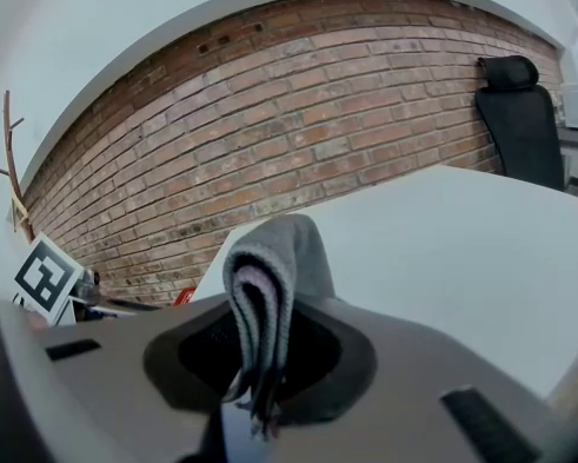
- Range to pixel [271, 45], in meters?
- 0.376 meters.
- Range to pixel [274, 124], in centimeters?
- 48.6 centimeters.
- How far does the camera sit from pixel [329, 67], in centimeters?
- 41.9 centimeters.
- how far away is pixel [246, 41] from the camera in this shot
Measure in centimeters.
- 36.3 centimeters.
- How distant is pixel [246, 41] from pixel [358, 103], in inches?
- 16.4 inches.
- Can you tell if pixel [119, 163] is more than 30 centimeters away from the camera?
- Yes.
